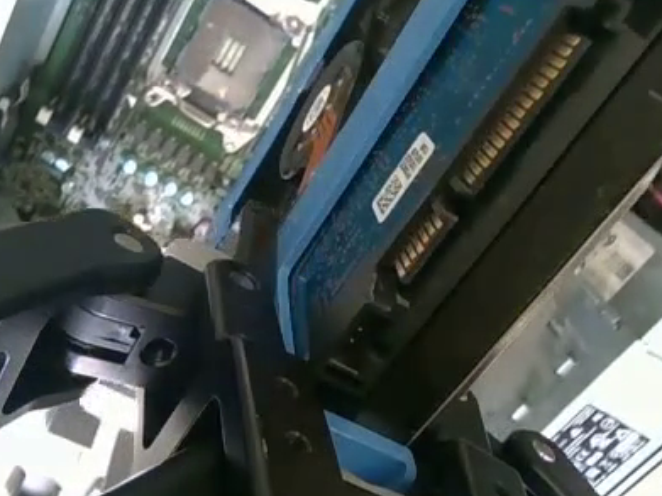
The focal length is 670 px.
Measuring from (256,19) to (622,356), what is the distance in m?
0.281

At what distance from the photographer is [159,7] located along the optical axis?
401mm

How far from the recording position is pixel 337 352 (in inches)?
4.08

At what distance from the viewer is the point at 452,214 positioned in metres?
0.097

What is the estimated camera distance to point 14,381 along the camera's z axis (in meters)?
0.086

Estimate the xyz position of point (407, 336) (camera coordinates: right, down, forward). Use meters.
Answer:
(0.011, 0.013, 0.100)

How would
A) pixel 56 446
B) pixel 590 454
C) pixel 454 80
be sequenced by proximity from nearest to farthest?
pixel 454 80, pixel 590 454, pixel 56 446

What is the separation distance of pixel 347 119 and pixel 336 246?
39 mm

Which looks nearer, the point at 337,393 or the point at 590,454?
the point at 337,393

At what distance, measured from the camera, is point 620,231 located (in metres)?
0.410

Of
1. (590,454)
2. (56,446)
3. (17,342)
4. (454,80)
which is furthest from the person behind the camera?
(56,446)

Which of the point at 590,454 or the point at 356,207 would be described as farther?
the point at 590,454

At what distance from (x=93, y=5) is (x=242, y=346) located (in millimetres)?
367

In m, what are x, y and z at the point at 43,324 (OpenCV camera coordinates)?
(-0.039, 0.010, 0.088)

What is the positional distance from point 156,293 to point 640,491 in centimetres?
38.7

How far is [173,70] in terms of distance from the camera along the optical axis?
1.365 feet

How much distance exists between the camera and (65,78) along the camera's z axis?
414 mm

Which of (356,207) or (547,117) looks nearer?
(547,117)

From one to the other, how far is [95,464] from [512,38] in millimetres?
554

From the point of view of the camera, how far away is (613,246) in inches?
16.03

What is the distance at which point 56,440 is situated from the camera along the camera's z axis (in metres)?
0.545

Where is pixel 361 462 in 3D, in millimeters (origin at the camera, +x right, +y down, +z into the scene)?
(5, 33, 99)
